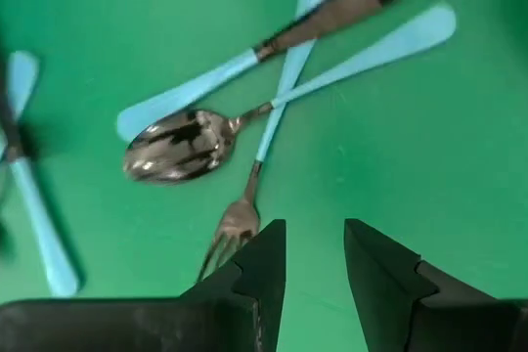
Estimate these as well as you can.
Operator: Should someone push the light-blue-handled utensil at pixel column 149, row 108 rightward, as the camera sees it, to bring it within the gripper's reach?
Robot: yes
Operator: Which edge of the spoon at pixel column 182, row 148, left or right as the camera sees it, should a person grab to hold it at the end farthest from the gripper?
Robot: left
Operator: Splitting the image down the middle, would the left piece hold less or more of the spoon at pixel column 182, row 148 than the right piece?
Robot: more
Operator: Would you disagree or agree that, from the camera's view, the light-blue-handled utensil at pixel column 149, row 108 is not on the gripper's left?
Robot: disagree
